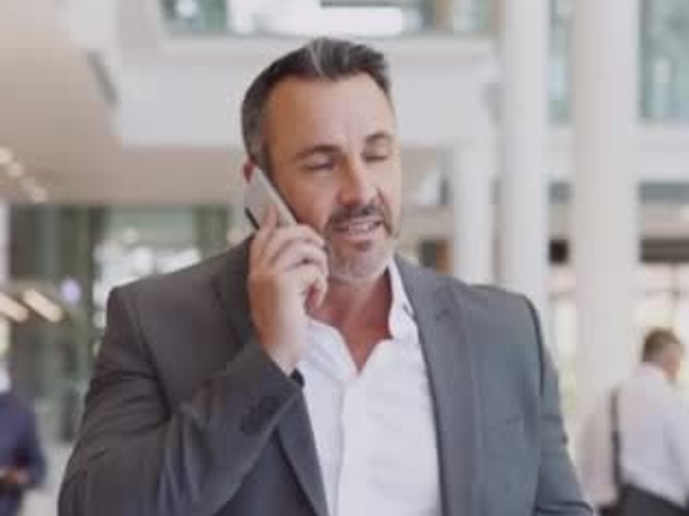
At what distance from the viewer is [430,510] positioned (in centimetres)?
266

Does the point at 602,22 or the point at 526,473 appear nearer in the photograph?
the point at 526,473

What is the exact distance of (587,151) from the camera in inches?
724

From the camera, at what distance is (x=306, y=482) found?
2.60 m

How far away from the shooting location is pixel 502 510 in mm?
2682

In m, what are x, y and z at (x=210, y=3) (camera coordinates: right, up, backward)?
(-1.42, 2.71, -24.88)

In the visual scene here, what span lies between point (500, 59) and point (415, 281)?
2141 centimetres

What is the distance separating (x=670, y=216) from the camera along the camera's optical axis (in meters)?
32.8

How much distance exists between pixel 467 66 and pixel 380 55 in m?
22.7

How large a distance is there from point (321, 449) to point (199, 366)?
175 mm

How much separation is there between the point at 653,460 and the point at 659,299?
2781cm

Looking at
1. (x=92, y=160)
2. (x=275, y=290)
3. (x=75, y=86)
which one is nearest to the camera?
(x=275, y=290)

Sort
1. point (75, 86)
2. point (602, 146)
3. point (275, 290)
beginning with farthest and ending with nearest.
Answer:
point (75, 86) → point (602, 146) → point (275, 290)

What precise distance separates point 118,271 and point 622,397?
2464cm

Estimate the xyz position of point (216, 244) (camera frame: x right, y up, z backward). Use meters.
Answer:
(-1.86, 0.19, -34.05)

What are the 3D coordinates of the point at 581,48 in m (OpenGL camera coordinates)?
(1.89, 1.67, -18.57)

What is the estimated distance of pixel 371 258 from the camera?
8.56ft

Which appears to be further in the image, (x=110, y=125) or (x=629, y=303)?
(x=110, y=125)

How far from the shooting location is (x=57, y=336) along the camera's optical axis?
32.4 meters

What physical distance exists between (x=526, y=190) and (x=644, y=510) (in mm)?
13189

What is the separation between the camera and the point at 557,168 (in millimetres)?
30704

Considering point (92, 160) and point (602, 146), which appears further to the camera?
point (92, 160)

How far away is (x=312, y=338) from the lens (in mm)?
2711
